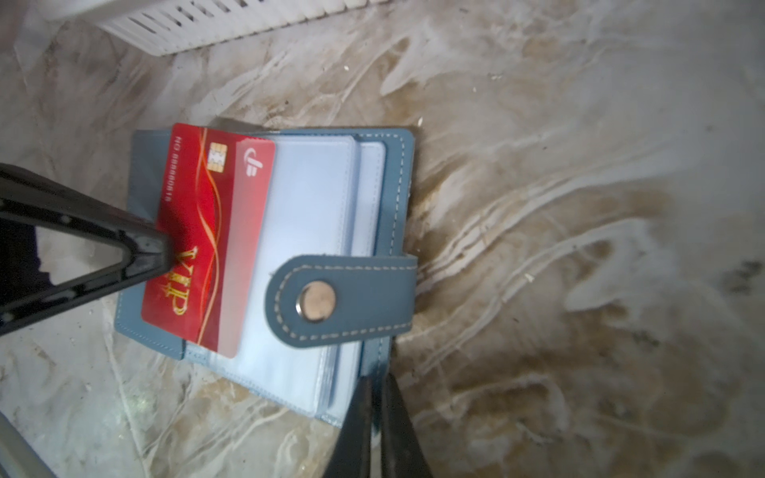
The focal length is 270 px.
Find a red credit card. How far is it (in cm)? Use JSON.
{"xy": [219, 166], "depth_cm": 11.3}
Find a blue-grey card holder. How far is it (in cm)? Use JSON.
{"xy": [373, 283], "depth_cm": 7.6}
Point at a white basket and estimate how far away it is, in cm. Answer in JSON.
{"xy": [168, 25], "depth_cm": 12.2}
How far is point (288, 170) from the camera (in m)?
0.104
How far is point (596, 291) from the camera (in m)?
0.078
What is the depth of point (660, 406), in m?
0.071
